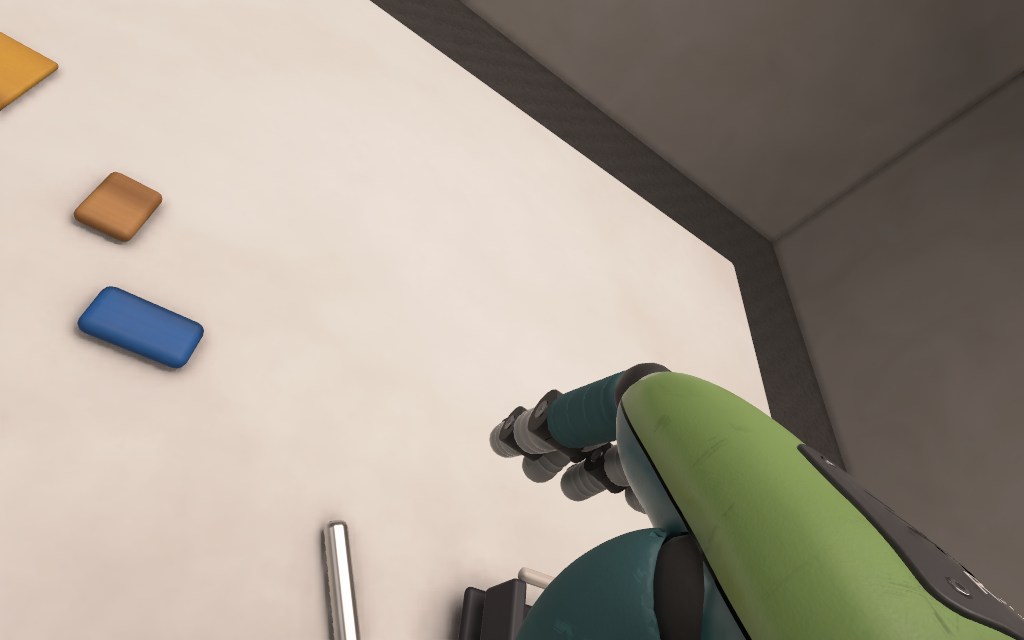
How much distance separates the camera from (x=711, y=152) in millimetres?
3105

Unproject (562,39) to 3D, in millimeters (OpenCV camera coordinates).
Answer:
(240, -1332, 2743)

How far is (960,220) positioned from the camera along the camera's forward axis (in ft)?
8.474

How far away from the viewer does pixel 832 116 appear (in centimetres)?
289.9

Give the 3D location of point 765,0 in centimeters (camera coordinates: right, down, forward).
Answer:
(111.6, -140.6, 254.2)

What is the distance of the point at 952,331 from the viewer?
7.850 feet

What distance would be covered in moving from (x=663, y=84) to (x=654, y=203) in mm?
616

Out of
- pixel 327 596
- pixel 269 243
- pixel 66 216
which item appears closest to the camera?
pixel 327 596

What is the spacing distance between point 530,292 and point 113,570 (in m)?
0.425

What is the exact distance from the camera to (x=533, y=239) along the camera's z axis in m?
0.676

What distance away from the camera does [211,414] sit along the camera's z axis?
1.185 feet

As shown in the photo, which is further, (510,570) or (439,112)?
(439,112)

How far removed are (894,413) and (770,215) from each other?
1.373 metres

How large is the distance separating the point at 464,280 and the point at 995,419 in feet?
7.974

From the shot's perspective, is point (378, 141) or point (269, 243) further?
point (378, 141)

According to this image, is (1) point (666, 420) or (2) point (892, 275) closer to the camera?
(1) point (666, 420)

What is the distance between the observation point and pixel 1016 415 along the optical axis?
81.67 inches

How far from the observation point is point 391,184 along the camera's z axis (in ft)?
1.894

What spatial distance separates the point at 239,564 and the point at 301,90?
1.450 ft

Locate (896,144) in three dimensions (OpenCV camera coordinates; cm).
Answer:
(198.2, -90.5, 297.7)

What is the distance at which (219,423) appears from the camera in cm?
36.1

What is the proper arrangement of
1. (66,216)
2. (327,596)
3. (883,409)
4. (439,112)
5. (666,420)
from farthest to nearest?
(883,409) → (439,112) → (66,216) → (327,596) → (666,420)

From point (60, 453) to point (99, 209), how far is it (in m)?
0.161
